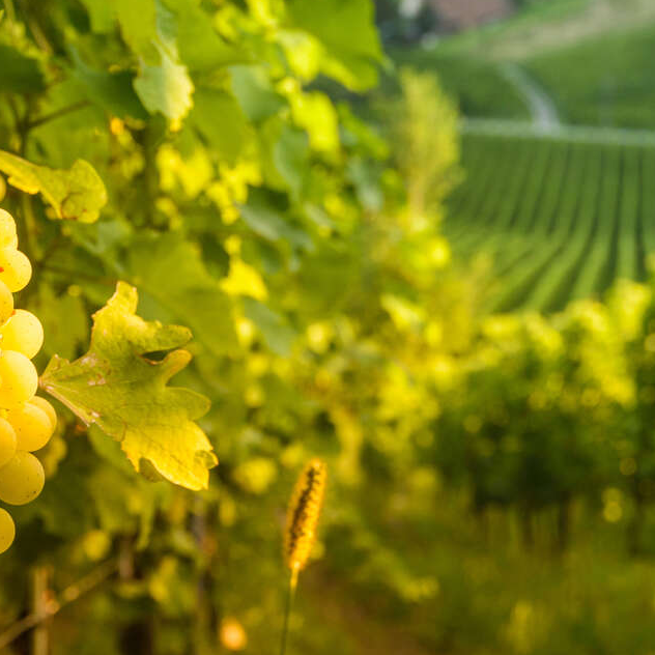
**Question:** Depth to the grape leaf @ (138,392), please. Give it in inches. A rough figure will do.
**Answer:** 15 in.

